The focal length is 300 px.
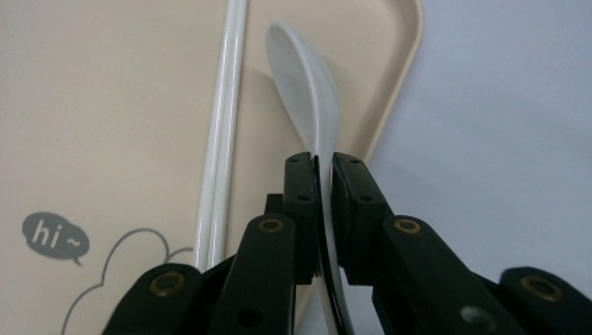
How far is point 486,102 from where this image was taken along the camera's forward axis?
151 mm

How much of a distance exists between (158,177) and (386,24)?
0.134 meters

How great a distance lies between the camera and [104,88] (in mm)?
145

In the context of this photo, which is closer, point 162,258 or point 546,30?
point 162,258

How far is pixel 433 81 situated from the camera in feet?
0.495

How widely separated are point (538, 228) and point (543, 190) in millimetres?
19

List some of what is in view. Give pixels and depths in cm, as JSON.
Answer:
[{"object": "white spoon", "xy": [307, 90], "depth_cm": 11.2}, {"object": "beige tray", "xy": [105, 105], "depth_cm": 14.4}]

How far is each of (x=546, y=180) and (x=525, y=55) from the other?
65 millimetres

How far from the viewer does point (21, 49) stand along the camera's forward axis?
0.147m

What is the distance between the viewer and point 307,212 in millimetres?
79

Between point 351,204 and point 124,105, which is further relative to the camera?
point 124,105

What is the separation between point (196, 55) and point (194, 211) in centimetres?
7.6

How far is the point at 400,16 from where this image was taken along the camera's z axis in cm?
14.8

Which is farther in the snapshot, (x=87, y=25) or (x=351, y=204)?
(x=87, y=25)

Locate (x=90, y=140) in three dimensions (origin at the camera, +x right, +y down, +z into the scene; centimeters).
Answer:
(-9.6, -1.3, 14.2)

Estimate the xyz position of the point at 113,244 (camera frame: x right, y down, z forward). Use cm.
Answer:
(-8.2, 3.5, 13.6)

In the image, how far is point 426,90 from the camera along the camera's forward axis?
0.493ft

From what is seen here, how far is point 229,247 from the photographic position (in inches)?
5.40
